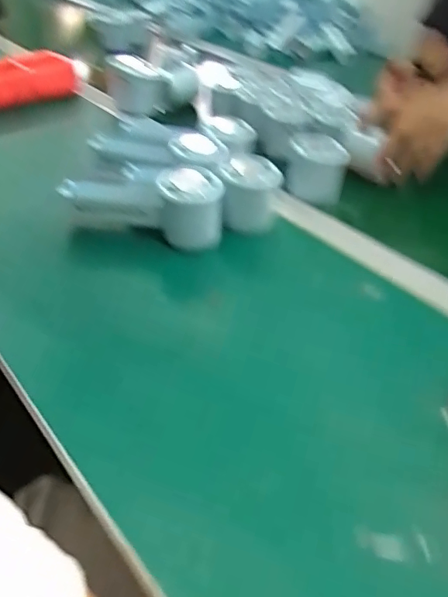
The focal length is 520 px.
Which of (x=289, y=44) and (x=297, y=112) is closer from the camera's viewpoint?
(x=297, y=112)

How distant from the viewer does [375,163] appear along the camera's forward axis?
595 mm

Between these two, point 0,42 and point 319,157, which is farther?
point 0,42

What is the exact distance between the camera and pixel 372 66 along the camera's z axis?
0.99 metres

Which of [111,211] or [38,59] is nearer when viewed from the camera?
[111,211]

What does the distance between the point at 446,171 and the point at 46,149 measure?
1.765 feet

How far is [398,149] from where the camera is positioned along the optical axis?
0.60 metres

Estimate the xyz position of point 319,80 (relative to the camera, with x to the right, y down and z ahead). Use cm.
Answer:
(14.6, -33.4, 75.2)

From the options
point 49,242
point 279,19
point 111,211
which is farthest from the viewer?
point 279,19

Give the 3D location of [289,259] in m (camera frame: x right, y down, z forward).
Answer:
(0.061, -0.038, 0.475)

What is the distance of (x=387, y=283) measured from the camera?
45.1 cm

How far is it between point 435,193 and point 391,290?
343 mm

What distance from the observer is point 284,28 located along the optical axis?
3.438ft

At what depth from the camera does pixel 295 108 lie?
0.64 meters

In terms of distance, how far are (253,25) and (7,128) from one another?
0.68 metres

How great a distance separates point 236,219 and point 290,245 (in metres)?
0.06

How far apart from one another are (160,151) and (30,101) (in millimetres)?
312

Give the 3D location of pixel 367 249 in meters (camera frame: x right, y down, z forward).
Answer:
(0.142, -0.049, 0.501)

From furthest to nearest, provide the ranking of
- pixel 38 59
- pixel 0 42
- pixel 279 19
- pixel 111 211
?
1. pixel 279 19
2. pixel 0 42
3. pixel 38 59
4. pixel 111 211

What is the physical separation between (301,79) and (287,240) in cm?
40.2

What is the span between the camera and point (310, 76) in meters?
0.76

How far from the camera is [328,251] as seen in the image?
1.580 feet

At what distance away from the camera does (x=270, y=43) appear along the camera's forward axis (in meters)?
1.05
